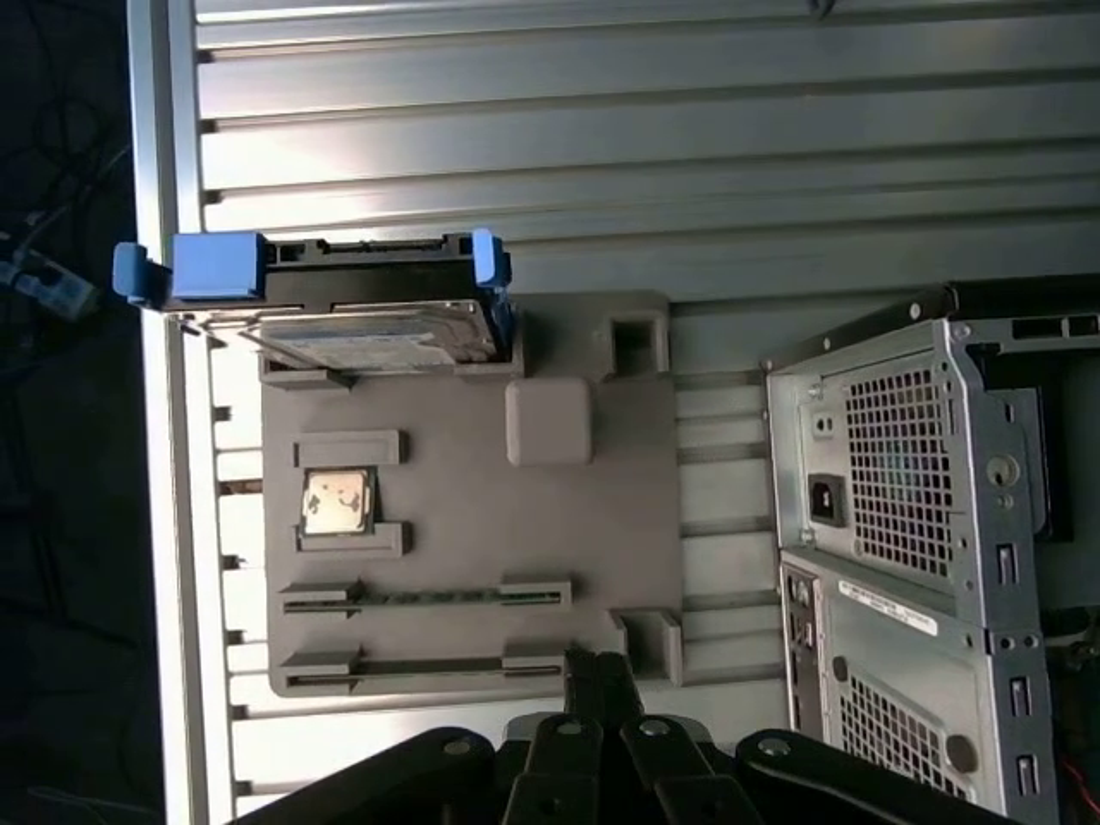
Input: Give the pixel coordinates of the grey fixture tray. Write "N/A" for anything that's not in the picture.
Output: column 586, row 516
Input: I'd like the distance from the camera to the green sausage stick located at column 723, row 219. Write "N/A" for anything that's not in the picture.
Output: N/A
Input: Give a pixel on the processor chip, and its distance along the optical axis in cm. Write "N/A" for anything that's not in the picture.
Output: column 337, row 502, 34.7 centimetres
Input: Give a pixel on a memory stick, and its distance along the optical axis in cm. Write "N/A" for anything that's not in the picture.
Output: column 428, row 597, 34.5 centimetres
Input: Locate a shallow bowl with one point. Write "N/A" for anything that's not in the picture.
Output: N/A
